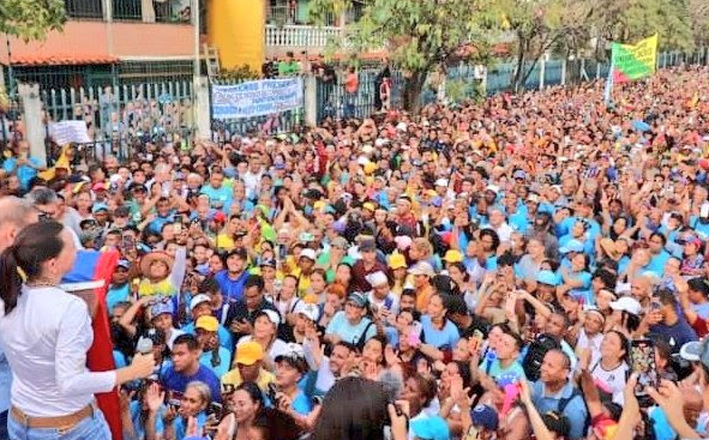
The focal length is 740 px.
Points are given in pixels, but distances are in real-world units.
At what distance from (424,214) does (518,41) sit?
18.9 metres

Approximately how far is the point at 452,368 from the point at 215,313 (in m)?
2.18

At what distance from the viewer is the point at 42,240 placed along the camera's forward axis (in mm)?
2788

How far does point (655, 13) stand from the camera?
3539 cm

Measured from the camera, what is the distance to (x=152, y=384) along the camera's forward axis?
394cm

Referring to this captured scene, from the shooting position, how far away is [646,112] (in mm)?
18908

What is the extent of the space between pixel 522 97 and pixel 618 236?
14.7m

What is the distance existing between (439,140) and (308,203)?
5255 millimetres

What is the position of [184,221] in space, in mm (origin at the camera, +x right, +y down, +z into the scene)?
(-1808, 13, 8026)

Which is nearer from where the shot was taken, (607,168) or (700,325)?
(700,325)

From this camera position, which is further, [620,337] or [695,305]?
[695,305]

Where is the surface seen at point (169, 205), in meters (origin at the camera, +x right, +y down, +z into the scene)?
(-2.11, -0.17, 8.65)

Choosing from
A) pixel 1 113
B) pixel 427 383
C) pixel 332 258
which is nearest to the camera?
pixel 427 383

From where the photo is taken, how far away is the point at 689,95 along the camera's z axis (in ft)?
75.2

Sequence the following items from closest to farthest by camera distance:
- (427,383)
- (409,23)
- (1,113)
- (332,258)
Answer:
(427,383), (332,258), (1,113), (409,23)

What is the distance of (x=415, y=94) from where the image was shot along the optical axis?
18136mm

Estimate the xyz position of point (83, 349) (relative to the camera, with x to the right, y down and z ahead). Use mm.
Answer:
(-991, 475, 2785)

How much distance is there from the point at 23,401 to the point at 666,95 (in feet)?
76.5

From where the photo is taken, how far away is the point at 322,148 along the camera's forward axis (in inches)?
469

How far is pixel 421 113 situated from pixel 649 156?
644 cm

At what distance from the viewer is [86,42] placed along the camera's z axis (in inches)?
734

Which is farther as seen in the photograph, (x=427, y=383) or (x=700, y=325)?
(x=700, y=325)

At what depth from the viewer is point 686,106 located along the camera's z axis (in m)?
20.0
